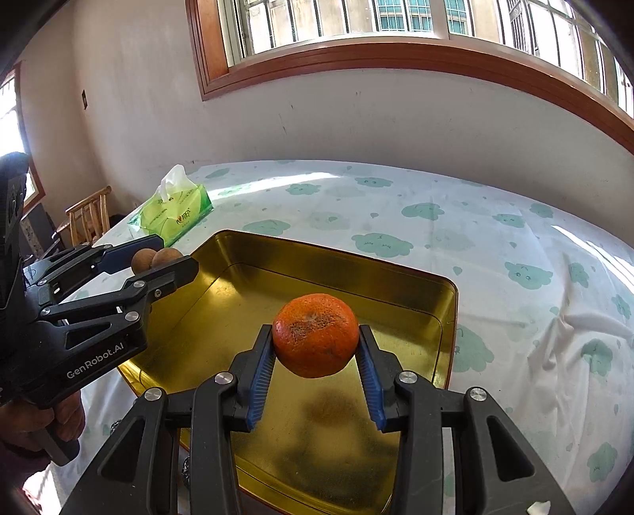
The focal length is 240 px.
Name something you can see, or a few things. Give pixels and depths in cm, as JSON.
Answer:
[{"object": "cloud-print tablecloth", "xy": [514, 237], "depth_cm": 26.0}]

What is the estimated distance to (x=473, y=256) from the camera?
0.245 m

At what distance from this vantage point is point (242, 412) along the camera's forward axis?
6.5cm

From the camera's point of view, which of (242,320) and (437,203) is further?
(437,203)

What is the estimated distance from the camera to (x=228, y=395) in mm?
71

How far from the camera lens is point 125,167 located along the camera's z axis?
1.264 metres

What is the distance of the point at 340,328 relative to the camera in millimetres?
102

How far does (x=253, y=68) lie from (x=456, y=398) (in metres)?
0.795

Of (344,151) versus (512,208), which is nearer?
(512,208)

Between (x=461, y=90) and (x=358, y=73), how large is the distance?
0.781 ft

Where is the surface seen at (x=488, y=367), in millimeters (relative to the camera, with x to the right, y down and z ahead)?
(140, 80, 150)

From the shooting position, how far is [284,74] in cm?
49.3

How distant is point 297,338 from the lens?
0.099 m

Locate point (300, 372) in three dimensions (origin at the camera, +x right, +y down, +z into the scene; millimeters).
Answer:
(-7, 46, 102)

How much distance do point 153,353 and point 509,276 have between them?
39.0 cm

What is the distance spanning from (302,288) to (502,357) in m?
0.201

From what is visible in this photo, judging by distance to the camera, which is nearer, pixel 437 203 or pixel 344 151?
pixel 437 203

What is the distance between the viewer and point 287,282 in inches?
9.75
